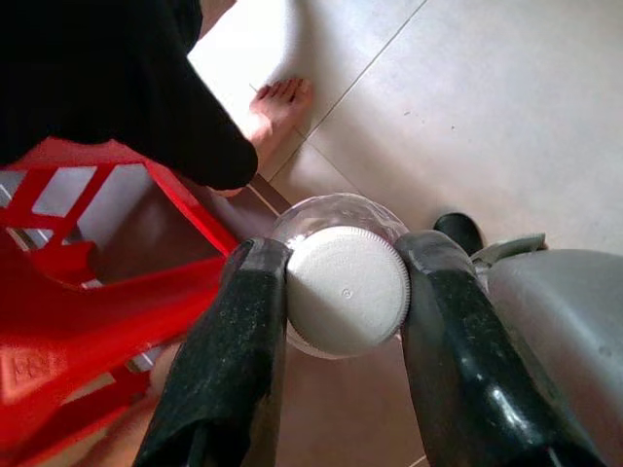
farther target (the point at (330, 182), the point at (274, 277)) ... point at (330, 182)
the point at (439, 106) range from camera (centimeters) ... 61.3
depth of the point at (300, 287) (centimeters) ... 8.6
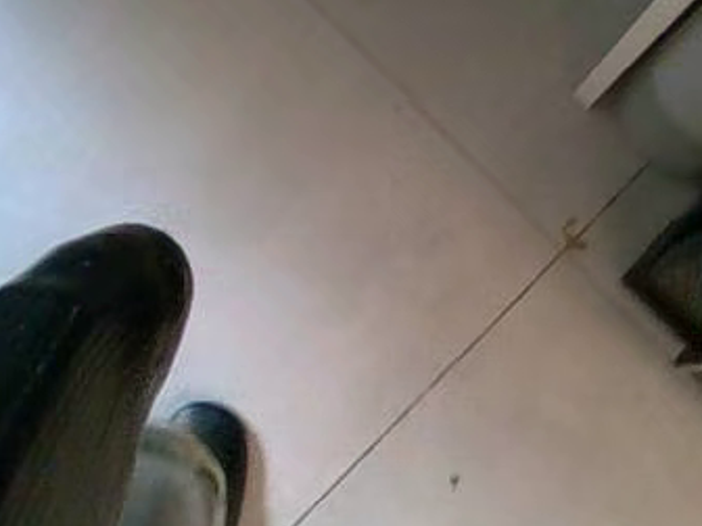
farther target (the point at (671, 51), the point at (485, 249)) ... point at (485, 249)
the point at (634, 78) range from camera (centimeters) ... 66.3
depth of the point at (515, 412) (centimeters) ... 70.5
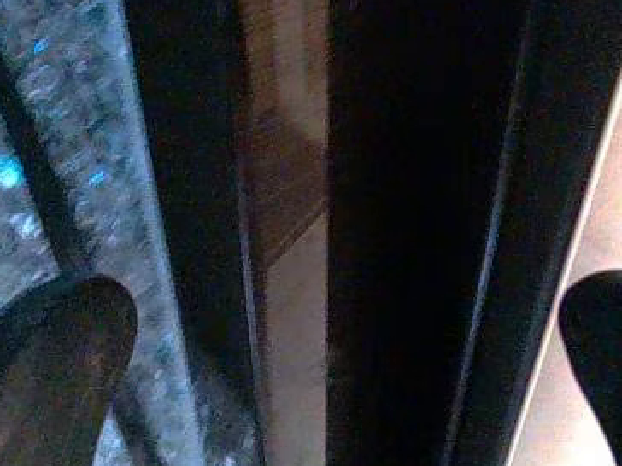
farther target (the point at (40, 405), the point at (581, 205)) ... point at (581, 205)
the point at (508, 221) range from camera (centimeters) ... 11.3
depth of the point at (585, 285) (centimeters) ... 10.0
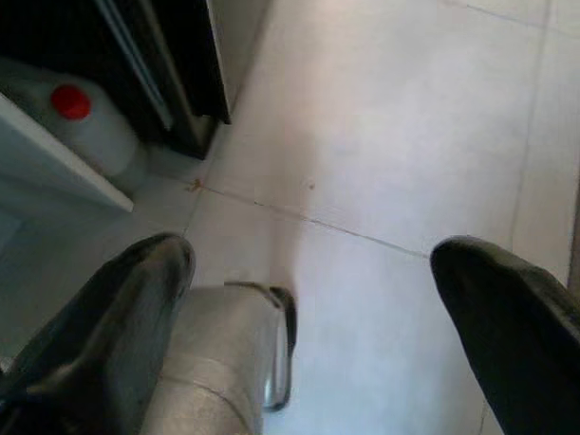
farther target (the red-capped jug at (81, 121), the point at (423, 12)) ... point at (423, 12)
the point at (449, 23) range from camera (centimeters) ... 85.1
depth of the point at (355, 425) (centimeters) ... 61.7
